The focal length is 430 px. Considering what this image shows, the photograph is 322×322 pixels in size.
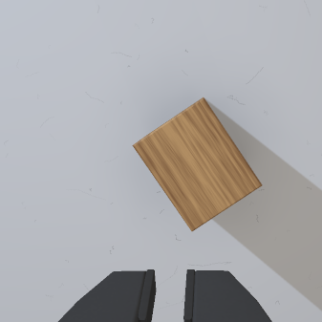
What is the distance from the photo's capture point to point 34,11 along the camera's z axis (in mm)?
216

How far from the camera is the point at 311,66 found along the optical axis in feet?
0.680

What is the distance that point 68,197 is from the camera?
0.751ft

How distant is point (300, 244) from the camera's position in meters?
0.221

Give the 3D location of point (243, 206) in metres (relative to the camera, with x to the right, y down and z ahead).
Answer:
(0.043, 0.024, 0.221)

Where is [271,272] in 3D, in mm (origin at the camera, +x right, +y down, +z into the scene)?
(58, 59, 225)

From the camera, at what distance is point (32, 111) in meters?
0.224

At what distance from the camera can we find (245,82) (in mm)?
212

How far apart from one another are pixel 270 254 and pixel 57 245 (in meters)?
0.111

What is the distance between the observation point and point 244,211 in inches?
8.72

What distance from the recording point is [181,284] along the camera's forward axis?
0.756ft

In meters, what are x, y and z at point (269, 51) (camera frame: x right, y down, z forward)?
(0.054, -0.055, 0.208)

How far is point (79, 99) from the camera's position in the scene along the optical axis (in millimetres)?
221
